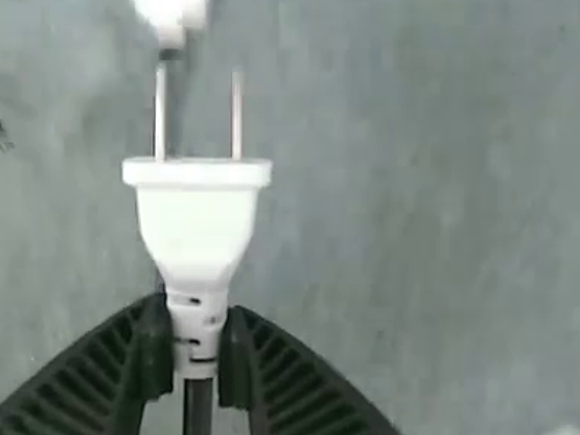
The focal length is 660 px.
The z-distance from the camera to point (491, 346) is 0.307 m.
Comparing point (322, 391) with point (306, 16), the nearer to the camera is point (322, 391).
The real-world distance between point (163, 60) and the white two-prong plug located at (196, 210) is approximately 0.165 m.
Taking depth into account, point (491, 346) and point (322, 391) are 0.222 m apart.
